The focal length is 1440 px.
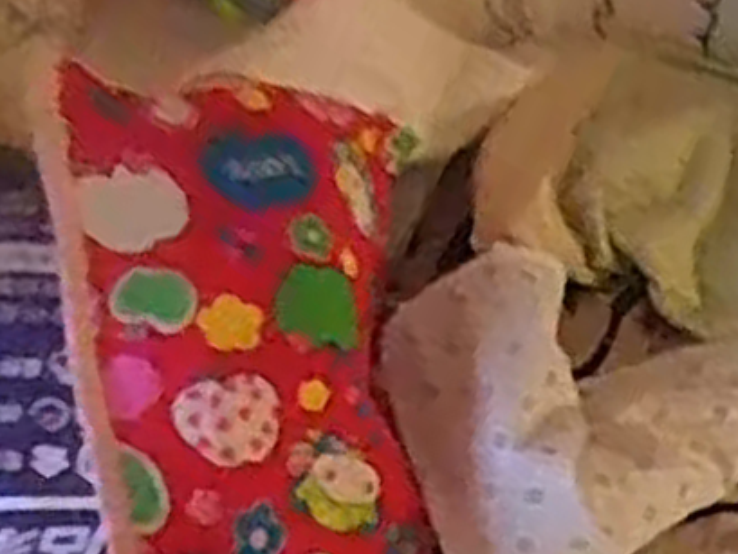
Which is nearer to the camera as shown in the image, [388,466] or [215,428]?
[215,428]

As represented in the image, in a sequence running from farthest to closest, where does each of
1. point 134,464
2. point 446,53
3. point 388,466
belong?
point 446,53, point 388,466, point 134,464

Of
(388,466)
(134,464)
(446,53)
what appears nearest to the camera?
(134,464)

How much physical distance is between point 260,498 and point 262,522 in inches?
0.51

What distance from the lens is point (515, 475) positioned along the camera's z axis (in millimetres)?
830

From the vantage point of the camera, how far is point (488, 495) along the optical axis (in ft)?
2.73

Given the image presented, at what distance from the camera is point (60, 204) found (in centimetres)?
83.7

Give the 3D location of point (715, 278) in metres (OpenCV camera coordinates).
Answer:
(0.238, 0.001, 0.985)

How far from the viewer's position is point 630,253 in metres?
0.99

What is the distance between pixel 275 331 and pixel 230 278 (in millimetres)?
40

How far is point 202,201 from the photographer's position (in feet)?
2.78

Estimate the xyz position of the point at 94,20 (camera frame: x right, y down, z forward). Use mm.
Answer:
(-179, -167, 951)

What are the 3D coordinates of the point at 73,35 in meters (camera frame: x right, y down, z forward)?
(-0.195, -0.159, 0.960)

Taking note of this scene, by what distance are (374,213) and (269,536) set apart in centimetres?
24.1

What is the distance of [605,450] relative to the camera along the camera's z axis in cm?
87.3

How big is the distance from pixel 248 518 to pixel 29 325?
166mm

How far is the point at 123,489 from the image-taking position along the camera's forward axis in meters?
0.75

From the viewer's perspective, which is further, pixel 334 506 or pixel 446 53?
pixel 446 53

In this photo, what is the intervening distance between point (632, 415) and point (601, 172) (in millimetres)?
191

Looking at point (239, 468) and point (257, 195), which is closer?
point (239, 468)

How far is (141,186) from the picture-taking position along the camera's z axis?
84.1cm

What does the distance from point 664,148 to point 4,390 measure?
0.48m

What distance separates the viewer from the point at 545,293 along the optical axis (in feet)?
3.00
